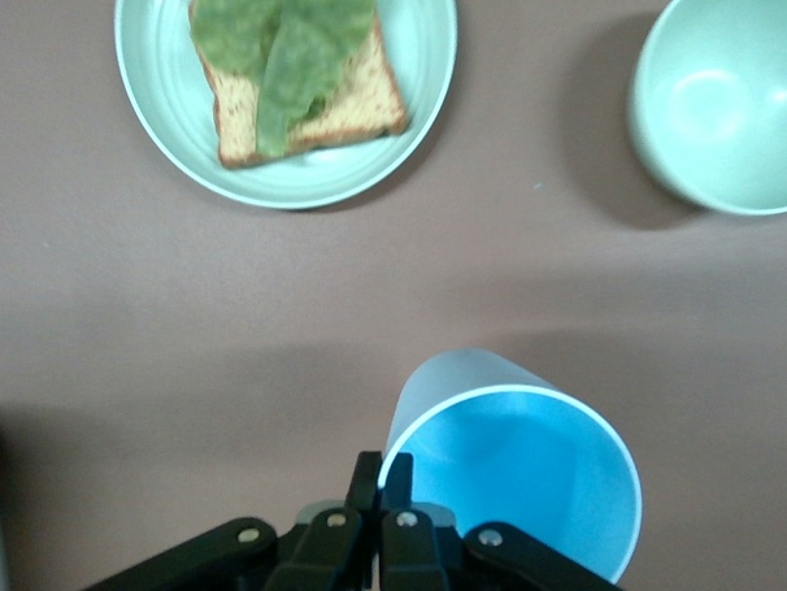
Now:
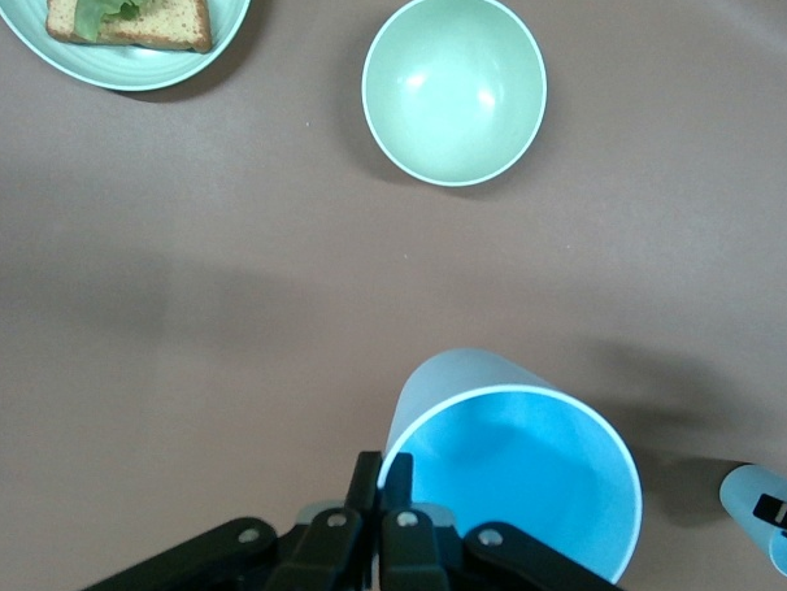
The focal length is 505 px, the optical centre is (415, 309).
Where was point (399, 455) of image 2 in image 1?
on the gripper
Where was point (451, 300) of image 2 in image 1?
[763, 361]
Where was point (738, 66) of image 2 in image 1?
out of view
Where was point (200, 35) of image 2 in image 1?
[400, 113]
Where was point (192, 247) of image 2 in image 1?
hidden
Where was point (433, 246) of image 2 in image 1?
[725, 297]
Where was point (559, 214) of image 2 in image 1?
out of view
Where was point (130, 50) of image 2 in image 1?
[307, 157]
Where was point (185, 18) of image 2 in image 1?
[378, 99]
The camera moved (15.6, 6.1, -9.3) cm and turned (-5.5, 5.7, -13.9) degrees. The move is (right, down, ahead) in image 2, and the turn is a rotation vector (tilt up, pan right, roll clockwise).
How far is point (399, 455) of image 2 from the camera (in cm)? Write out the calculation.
In image 1: it moves with the camera, so can't triangulate
Depth by eye ~ 15.8 cm
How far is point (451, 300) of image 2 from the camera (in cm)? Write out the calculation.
In image 1: (763, 361)
Lens distortion: small
Without the rotation = (763, 361) rotated by (5.5, -5.7, 13.9) degrees = (675, 382)
Disparity in x = 675 - 451 = 224 px
Pixels from centre = 675 - 415 = 260 px
Depth = (focal length * move right - pixels from centre * move ahead) / disparity = (505 * 15.6 - 260 * (-9.3)) / 224 = (7878 - (-2418)) / 224 = 10296 / 224 = 46.0 cm
